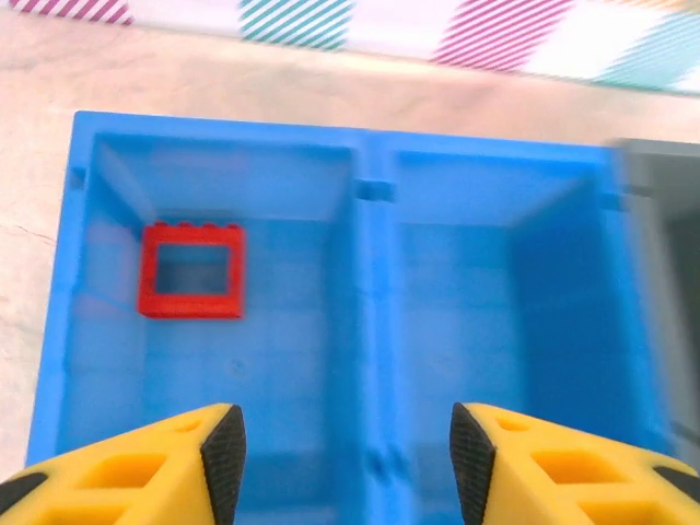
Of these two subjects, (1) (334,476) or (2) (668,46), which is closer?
(1) (334,476)

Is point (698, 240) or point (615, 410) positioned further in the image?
point (698, 240)

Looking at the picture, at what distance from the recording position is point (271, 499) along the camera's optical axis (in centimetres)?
28.1

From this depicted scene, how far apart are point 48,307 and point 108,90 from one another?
0.218m

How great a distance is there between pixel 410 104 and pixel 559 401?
264mm

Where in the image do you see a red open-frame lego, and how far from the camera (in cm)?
[190, 269], 30.4 cm

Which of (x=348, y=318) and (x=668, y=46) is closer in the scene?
(x=348, y=318)

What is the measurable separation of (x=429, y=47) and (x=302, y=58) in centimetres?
11.4

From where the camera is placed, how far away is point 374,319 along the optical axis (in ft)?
0.689

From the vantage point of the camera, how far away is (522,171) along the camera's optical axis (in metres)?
0.264

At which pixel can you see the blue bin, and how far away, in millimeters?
[372,273], 216 millimeters

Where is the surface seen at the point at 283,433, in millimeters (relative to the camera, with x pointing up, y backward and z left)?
(-115, -291, 41)

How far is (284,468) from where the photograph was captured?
0.940 feet

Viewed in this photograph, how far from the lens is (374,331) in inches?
8.21

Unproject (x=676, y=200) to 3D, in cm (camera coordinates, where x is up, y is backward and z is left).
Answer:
(4.9, -33.1, -25.9)

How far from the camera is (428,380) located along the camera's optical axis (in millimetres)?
318

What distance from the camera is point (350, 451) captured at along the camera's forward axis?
0.223 metres

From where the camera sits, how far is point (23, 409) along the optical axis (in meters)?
0.271

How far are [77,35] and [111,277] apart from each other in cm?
23.4
